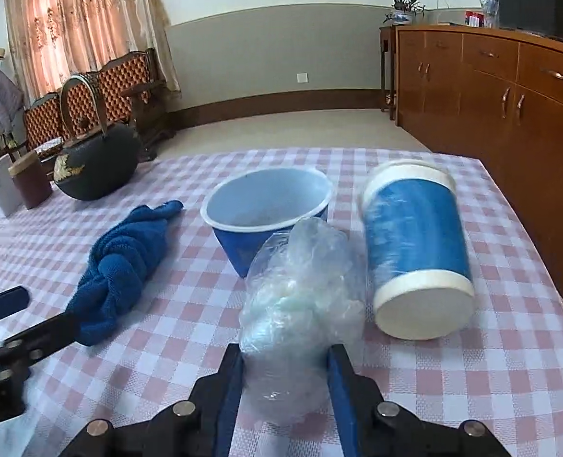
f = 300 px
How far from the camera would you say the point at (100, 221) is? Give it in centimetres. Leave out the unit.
31.4
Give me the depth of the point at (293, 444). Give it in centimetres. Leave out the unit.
10.5
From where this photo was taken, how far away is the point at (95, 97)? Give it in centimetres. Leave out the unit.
29.3
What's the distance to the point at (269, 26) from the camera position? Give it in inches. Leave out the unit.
77.3
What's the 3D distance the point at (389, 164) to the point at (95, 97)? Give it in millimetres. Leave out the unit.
350
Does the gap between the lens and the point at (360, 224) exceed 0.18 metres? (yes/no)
Yes
